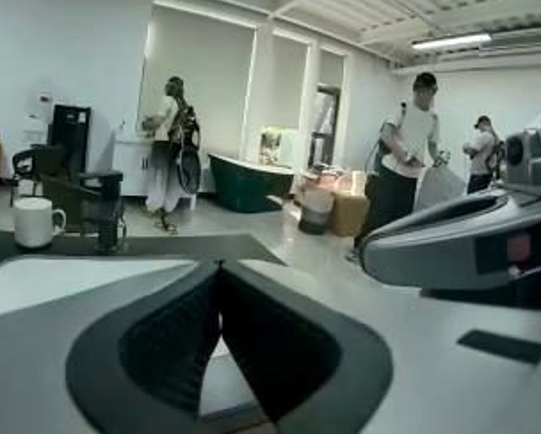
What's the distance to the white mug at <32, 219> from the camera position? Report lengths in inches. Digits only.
17.1
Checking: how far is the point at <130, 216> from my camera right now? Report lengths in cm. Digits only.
247.9
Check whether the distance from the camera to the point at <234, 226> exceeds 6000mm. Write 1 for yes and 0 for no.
0
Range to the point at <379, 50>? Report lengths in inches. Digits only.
162.6
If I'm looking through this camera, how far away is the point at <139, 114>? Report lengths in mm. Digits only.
2846
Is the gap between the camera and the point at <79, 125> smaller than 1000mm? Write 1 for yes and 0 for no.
0
